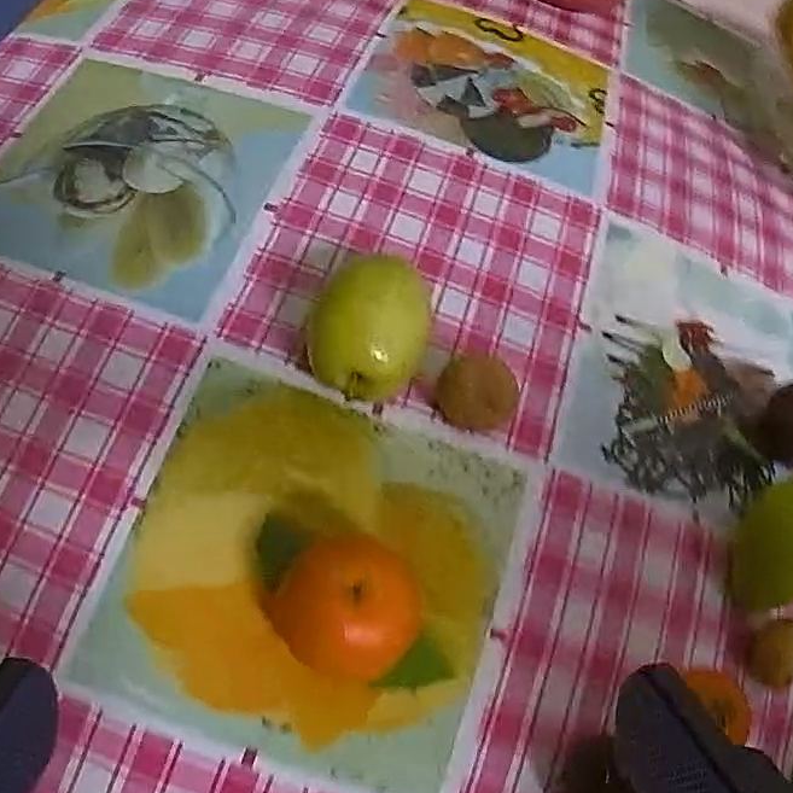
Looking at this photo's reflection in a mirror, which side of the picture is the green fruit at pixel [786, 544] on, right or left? Left
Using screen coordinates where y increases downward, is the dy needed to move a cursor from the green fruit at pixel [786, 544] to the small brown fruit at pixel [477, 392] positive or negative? Negative
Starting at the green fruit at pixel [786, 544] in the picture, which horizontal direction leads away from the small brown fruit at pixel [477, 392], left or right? Right
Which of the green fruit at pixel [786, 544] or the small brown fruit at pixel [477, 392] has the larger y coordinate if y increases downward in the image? The green fruit
